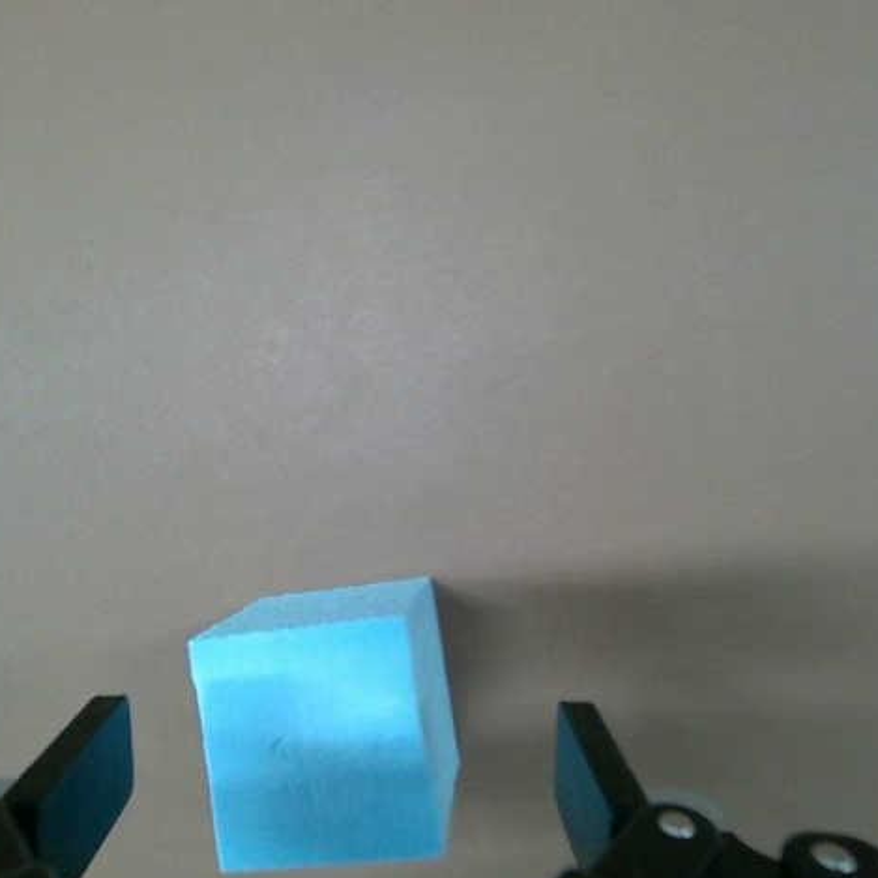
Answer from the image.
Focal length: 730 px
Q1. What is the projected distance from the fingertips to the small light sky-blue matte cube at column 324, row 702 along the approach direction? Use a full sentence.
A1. Counting only the direction the gripper points, the small light sky-blue matte cube at column 324, row 702 is ahead of the jaw tips by 0.016 meters.

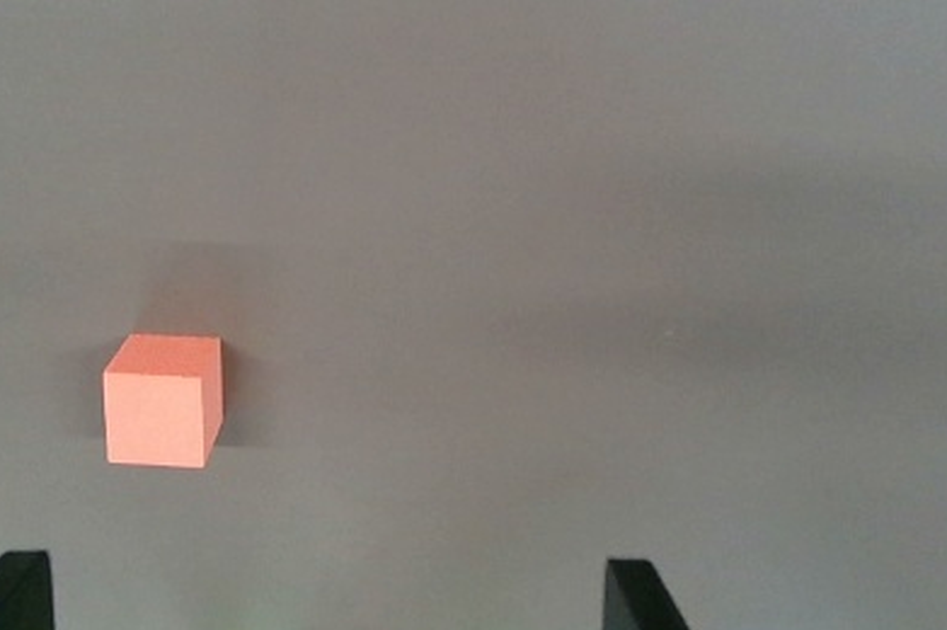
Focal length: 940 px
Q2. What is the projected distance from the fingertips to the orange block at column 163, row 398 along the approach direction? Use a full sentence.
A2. Counting only the direction the gripper points, the orange block at column 163, row 398 is ahead of the jaw tips by 0.400 meters.

